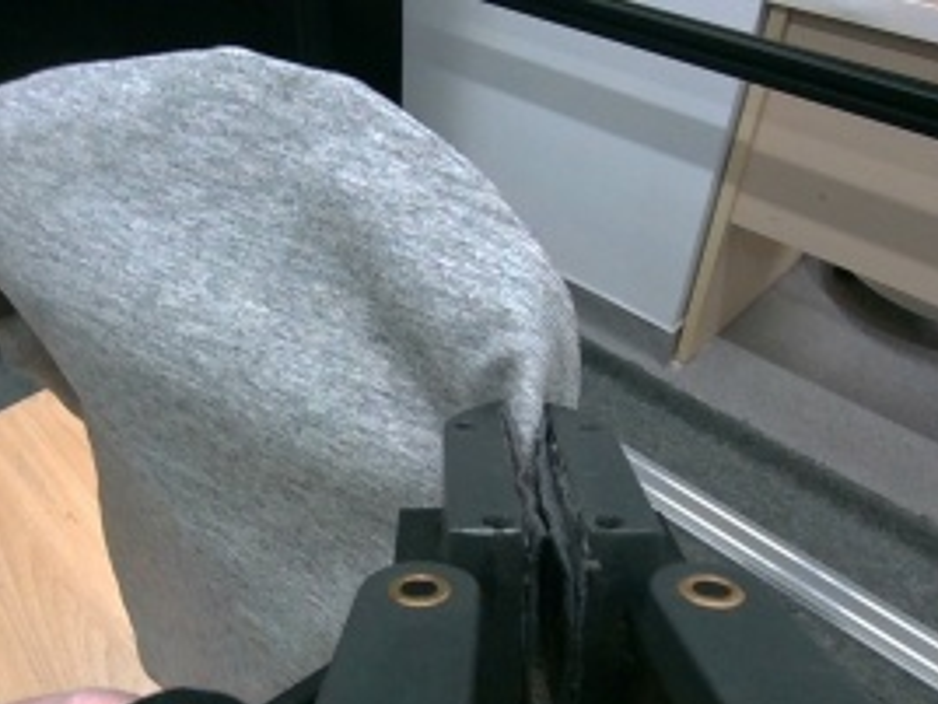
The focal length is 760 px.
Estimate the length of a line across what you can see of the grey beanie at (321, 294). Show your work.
Real size ~ 9.3 cm
Endpoints: (84, 415), (502, 203)
Size in pixels = sqrt((502 - 84)**2 + (415 - 203)**2) = 469 px
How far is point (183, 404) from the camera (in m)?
0.130
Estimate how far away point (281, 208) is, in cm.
13.4
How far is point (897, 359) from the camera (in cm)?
153.9
